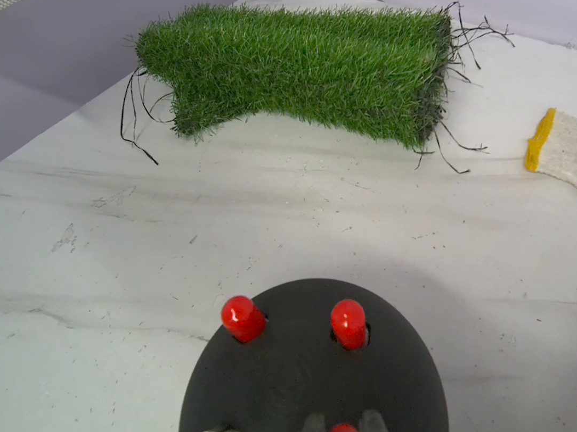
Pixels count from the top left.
Q: How far is the spot at column 239, row 324 from me, looking through this camera?
A: Approx. 0.131m
Q: Depth comparison between the marble-patterned tabletop near column 56, row 359 and the capped screw near column 242, row 318: which is farther?
A: The marble-patterned tabletop
Q: What's the depth to the spot at column 252, row 278?
A: Approx. 0.289m
Q: Would the spot at column 115, row 72 be more than 0.81m from the camera in this shot? Yes or no?
A: No
Q: Work out whether the spot at column 534, row 259 or the spot at column 269, row 57 is the more distant one.
A: The spot at column 269, row 57
Q: Please report the distance between the lens and the spot at column 305, row 68.
A: Approx. 0.338m
Q: What distance separates the spot at column 458, row 109 from the camera?
A: Approx. 0.341m
